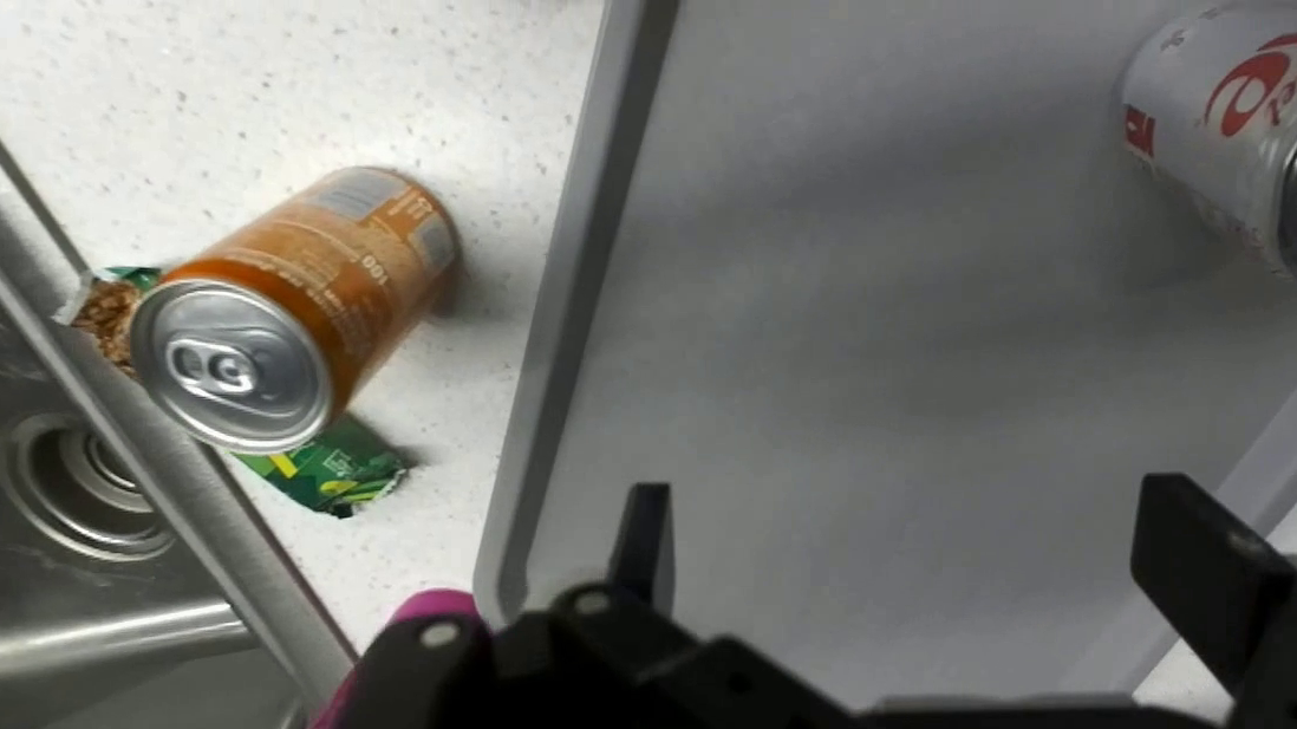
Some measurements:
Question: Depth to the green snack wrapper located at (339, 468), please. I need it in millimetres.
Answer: It's 342 millimetres away.

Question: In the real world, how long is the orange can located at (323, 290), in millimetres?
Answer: Around 109 millimetres long.

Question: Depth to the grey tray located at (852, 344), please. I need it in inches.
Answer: The depth is 13.2 inches.

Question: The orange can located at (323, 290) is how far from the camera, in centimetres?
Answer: Close to 23.4 centimetres.

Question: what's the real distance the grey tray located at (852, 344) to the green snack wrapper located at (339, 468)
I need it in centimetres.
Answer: The distance is about 20.8 centimetres.

